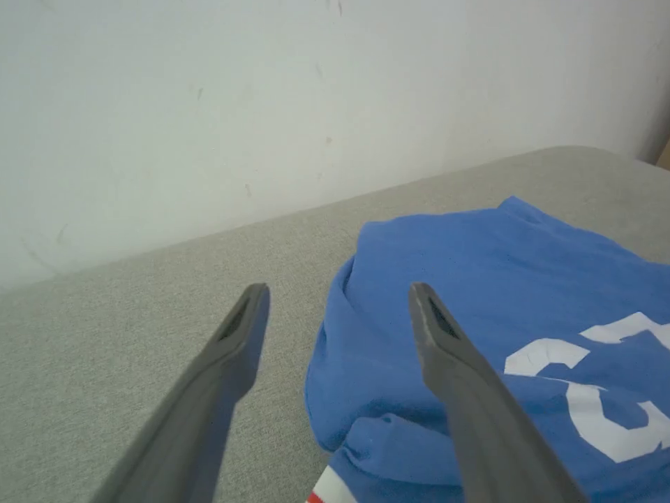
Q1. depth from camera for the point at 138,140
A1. 41.2 cm

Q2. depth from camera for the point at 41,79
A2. 34.7 cm

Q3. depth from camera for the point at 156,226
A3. 47.7 cm

